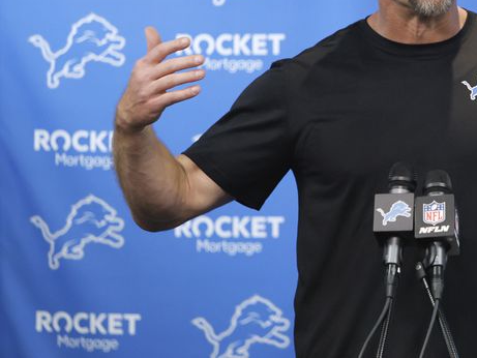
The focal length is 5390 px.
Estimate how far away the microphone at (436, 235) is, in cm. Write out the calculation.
Edges: (436, 170), (436, 301)
Actual span parallel to the image plane: about 21.3 cm
Span in pixels = 301 - 170 = 131 px
Depth = focal length * actual span / span in pixels = 5390 * 21.3 / 131 = 876.4 cm
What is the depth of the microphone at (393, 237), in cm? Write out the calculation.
Edges: (396, 164), (389, 297)
Actual span parallel to the image plane: about 21.8 cm
Span in pixels = sqrt((396 - 389)^2 + (297 - 164)^2) = 133 px
Depth = focal length * actual span / span in pixels = 5390 * 21.8 / 133 = 883.5 cm
